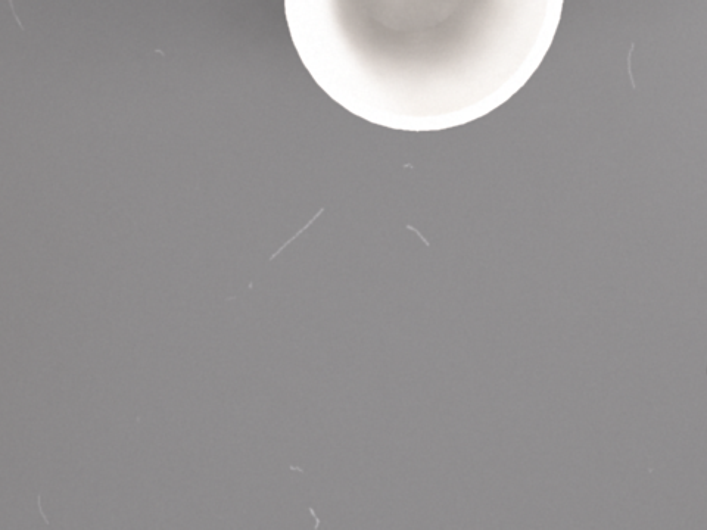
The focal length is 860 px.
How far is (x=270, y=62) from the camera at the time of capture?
0.996 feet

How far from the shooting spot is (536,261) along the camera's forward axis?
0.329m

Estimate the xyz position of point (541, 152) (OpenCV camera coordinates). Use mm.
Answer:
(68, -41, 313)

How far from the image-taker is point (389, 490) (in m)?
0.371

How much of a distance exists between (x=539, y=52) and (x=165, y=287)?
18.7 cm

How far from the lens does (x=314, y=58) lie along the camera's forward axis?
0.682ft

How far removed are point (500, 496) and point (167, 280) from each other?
6.64 inches

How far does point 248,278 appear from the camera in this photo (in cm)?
33.5

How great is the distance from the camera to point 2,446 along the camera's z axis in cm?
36.9

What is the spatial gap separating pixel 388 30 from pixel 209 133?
7.5 cm

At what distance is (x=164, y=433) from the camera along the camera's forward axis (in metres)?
0.363

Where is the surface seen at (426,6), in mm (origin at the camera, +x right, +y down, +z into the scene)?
(25, -88, 291)

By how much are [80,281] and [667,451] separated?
25.0 centimetres

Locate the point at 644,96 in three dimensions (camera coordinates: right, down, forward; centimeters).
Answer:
(10.3, -5.9, 30.4)

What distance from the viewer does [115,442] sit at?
366mm

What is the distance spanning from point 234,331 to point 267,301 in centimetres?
1.9

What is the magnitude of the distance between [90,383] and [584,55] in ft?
0.762

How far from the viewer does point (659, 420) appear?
353mm
